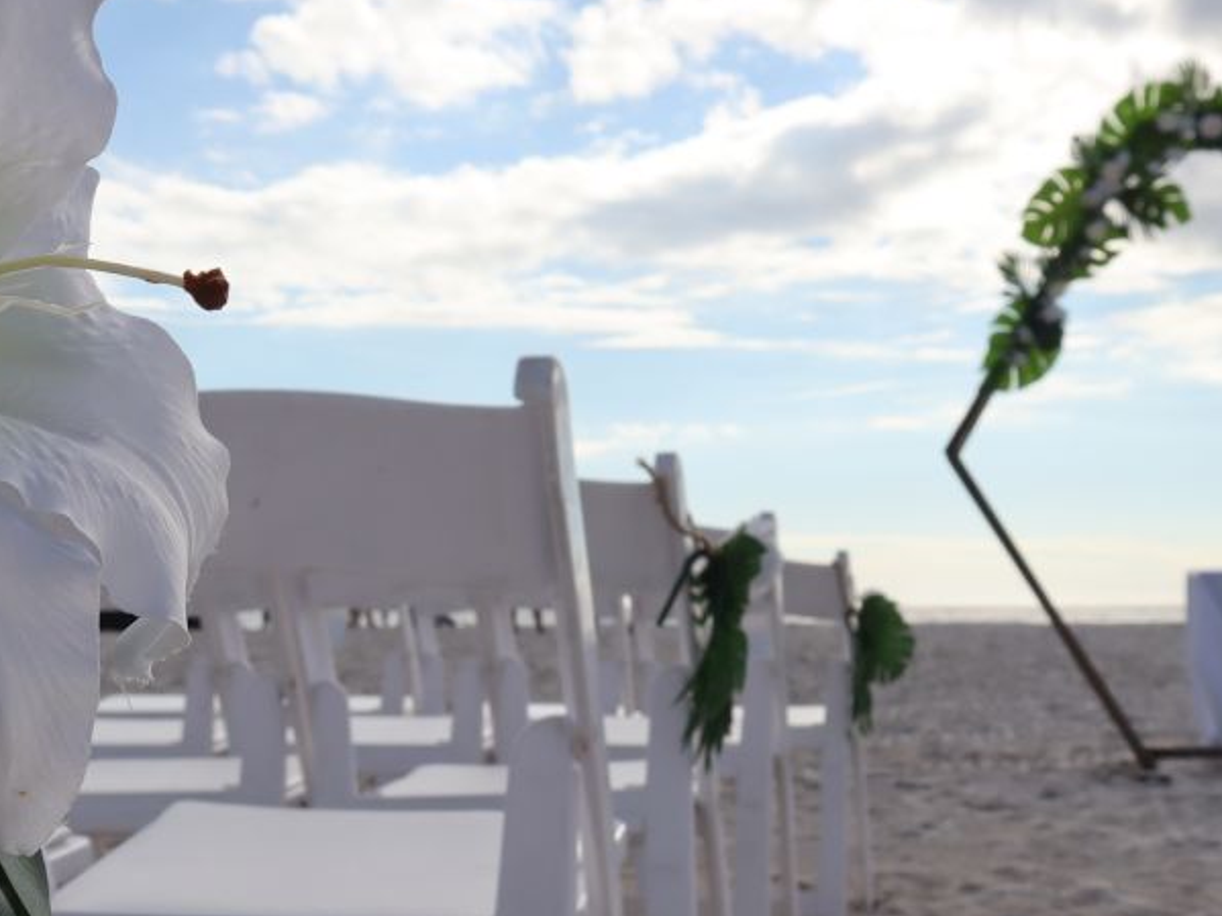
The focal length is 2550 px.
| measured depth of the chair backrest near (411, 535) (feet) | 5.8 |
